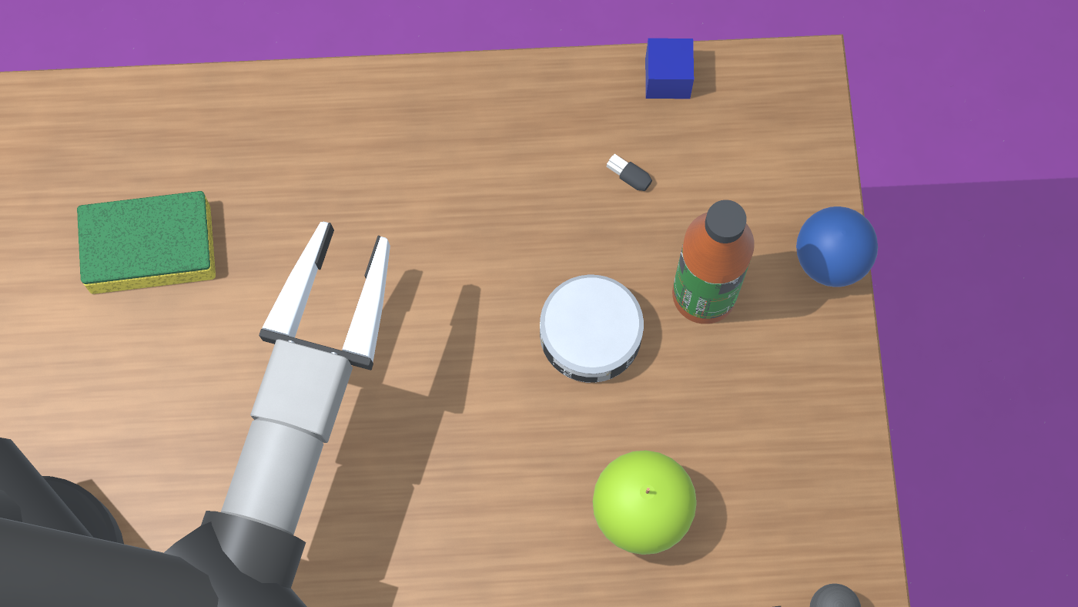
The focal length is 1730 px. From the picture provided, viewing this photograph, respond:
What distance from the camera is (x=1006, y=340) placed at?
2.154 m

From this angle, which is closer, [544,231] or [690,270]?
[690,270]

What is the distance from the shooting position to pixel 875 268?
218.3cm

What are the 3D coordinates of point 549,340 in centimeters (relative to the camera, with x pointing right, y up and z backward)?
(0.8, -3.0, -140.5)

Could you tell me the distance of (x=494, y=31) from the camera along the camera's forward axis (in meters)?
2.286

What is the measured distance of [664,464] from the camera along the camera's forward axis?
1340 mm

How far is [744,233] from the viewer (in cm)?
131.4

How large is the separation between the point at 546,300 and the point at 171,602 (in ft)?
1.349

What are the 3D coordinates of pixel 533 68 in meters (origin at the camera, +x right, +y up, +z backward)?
(-0.005, 0.206, -1.520)

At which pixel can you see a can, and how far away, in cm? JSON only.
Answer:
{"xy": [590, 328], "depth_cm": 140.8}

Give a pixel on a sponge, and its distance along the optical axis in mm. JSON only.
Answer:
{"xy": [145, 242], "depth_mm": 1433}

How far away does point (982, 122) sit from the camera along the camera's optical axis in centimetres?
224.7

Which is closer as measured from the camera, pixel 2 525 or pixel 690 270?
pixel 2 525

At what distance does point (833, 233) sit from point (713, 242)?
0.145 meters

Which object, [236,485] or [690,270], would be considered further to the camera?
[690,270]

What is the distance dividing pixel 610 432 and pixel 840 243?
0.795 feet

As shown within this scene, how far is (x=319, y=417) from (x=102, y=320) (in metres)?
0.280

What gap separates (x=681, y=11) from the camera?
229.6cm

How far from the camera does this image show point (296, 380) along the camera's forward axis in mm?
1277
